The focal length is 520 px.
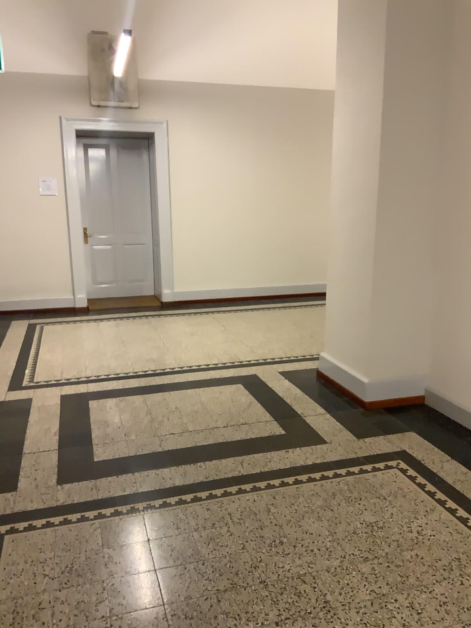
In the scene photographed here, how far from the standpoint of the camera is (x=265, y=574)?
2.12 m

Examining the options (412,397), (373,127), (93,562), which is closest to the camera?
(93,562)

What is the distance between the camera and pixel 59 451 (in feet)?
10.2

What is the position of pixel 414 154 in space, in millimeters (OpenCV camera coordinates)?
(1201, -1017, 3492)

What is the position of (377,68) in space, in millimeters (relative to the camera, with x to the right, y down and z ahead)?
(952, -1583, 3479)

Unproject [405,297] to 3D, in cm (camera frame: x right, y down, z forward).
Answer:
(120, -7, 369)

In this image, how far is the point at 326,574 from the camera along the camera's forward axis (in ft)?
6.95

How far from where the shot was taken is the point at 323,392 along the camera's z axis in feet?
13.3

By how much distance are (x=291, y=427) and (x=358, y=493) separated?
0.82m

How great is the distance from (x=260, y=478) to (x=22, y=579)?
4.07ft

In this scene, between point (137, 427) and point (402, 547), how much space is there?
5.98ft

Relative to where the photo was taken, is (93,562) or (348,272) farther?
(348,272)

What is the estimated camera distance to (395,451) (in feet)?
10.3

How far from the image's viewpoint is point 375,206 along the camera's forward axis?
3.56 metres

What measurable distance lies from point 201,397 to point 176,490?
127 centimetres

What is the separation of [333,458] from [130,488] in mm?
1158

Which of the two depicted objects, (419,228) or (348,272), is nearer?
(419,228)

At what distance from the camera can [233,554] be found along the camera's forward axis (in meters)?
2.23

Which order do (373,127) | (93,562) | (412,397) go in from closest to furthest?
(93,562), (373,127), (412,397)

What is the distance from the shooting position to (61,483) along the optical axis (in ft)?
9.10

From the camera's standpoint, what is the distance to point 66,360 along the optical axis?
15.8 ft

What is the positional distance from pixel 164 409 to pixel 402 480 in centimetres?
169
